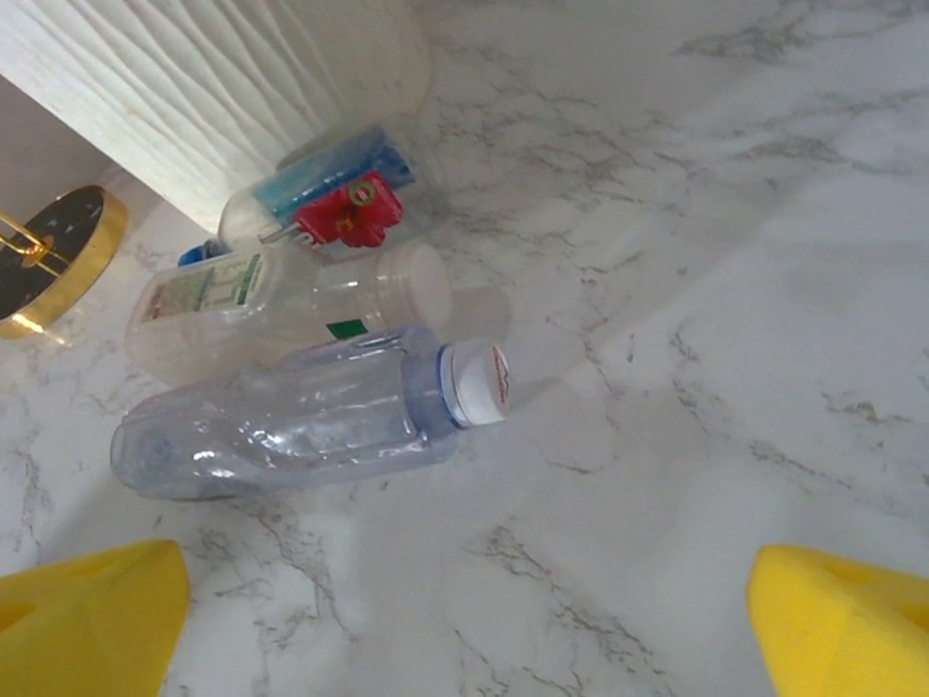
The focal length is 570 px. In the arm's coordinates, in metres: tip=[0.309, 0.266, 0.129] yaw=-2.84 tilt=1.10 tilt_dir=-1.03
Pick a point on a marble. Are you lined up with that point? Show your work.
Marble: at (688, 182)
Where the gripper would land if lowered straight down: (619, 660)
Gap right in the picture ≈ 0.062 m
Gap up in the picture ≈ 0.188 m
Picture right, in the arm's axes = (cos(yaw), sin(yaw)) = (cos(-2.84), sin(-2.84)) = (-0.955, -0.297)
Picture up, in the arm's axes = (-sin(yaw), cos(yaw)) = (0.297, -0.955)
Move = gap right × picture right + gap up × picture up = 0.062 × (-0.955, -0.297) + 0.188 × (0.297, -0.955) = (-0.003, -0.198) m
New position = tip + move = (0.309, 0.266) + (-0.003, -0.198) = (0.306, 0.068) m
Distance to move = √((-0.003)² + (-0.198)²) = 0.198 m
Lined up (within 0.02 m)? 0.198 ≥ 0.02, so no
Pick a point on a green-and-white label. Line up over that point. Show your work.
Green-and-white label: at (221, 286)
Where the gripper would land if lowered straight down: (619, 660)
Gap right in the picture ≈ -0.147 m
Gap up in the picture ≈ 0.153 m
Picture right, in the arm's axes = (cos(yaw), sin(yaw)) = (cos(-2.84), sin(-2.84)) = (-0.955, -0.297)
Picture up, in the arm's axes = (-sin(yaw), cos(yaw)) = (0.297, -0.955)
Move = gap right × picture right + gap up × picture up = -0.147 × (-0.955, -0.297) + 0.153 × (0.297, -0.955) = (0.186, -0.102) m
New position = tip + move = (0.309, 0.266) + (0.186, -0.102) = (0.495, 0.164) m
Distance to move = √(0.186² + (-0.102)²) = 0.212 m
Lined up to begin with (within 0.02 m)? 0.212 ≥ 0.02, so no
